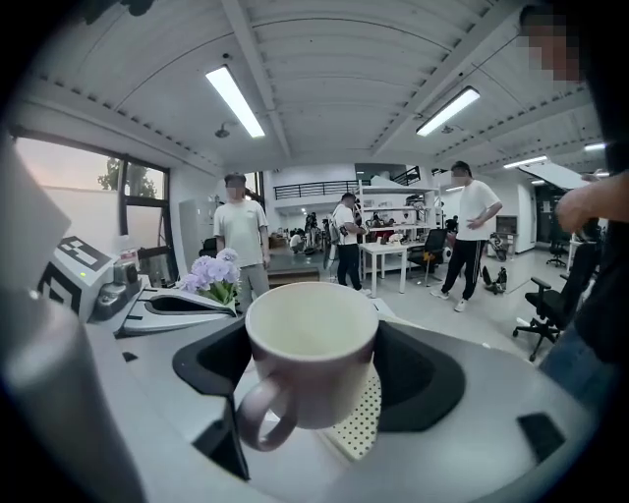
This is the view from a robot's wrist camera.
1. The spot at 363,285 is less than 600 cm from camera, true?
yes
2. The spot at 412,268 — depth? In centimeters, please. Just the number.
297.6
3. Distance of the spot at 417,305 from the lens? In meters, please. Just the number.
1.701
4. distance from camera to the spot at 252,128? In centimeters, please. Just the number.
152.6
